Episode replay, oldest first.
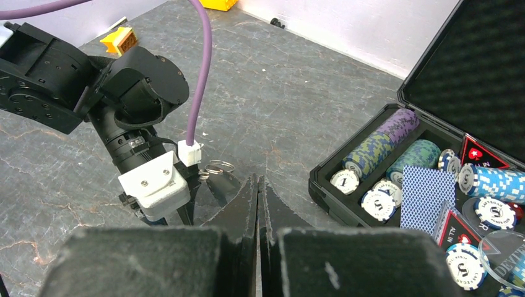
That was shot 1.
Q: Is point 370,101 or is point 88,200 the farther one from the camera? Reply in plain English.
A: Farther: point 370,101
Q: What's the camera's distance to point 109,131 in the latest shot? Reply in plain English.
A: Maybe 277 millimetres.
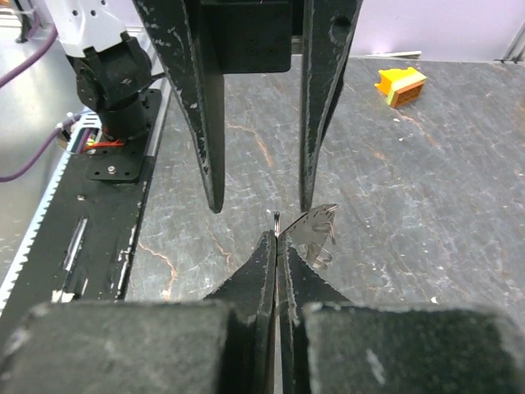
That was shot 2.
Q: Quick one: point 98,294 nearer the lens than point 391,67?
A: Yes.
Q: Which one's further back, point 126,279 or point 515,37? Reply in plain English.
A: Point 515,37 is further away.
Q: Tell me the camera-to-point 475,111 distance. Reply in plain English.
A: Approximately 606 millimetres.
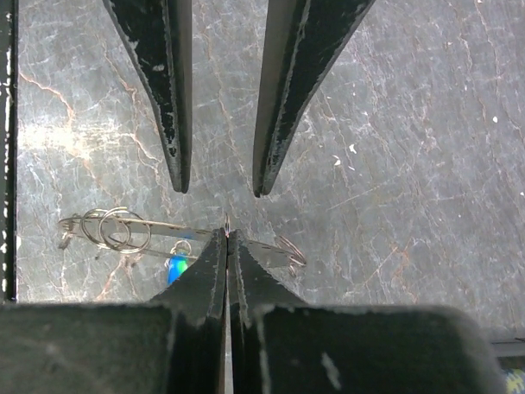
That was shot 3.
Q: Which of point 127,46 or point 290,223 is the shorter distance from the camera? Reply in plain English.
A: Going with point 127,46.
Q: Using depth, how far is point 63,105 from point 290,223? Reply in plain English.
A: Close to 260 millimetres.
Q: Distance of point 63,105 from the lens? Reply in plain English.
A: I'd say 353 millimetres.
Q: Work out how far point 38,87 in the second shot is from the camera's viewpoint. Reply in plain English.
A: Estimated at 612 millimetres.
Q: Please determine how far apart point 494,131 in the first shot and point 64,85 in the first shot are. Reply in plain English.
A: I'd say 526 millimetres.
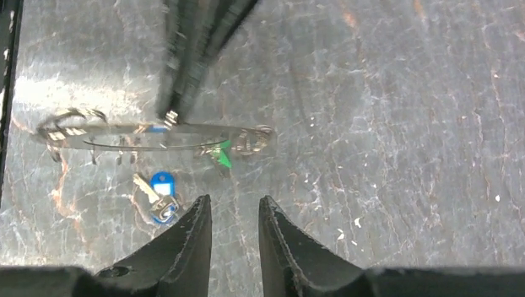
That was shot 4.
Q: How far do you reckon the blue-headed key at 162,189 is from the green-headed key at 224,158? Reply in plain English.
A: approx 68 millimetres
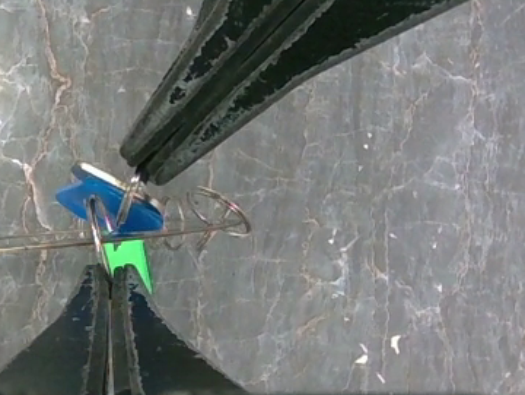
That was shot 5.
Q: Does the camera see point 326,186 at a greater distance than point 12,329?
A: Yes.
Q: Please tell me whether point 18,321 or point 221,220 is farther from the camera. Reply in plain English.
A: Point 221,220.
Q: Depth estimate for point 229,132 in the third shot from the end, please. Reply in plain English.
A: Point 229,132 in the third shot from the end sits about 396 millimetres away.
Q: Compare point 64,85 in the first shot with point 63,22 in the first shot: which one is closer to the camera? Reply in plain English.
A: Point 64,85 in the first shot, by the look of it.
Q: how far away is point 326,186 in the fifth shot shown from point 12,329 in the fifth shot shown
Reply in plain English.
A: About 194 millimetres.
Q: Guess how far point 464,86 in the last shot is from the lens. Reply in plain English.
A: 436 millimetres.
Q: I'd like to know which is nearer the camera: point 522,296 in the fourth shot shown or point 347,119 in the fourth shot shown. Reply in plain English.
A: I'd say point 522,296 in the fourth shot shown.
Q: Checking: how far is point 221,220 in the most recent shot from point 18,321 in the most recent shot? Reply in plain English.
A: I'd say 120 millimetres.
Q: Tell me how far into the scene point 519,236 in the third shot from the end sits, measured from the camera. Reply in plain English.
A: Roughly 480 millimetres from the viewpoint.
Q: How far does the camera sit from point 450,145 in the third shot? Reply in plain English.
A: 468 millimetres from the camera.
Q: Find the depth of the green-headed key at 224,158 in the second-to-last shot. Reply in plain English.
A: I'd estimate 365 millimetres.
